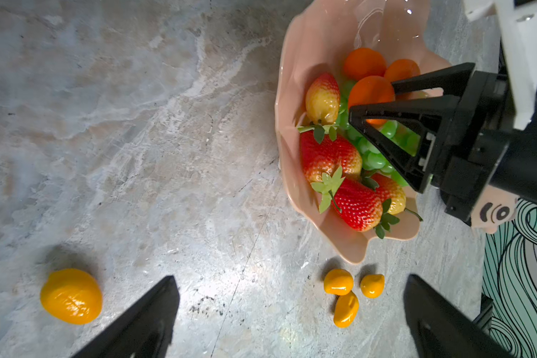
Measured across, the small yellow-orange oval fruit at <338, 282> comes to 0.035 m.
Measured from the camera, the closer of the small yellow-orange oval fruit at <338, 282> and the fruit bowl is the fruit bowl.
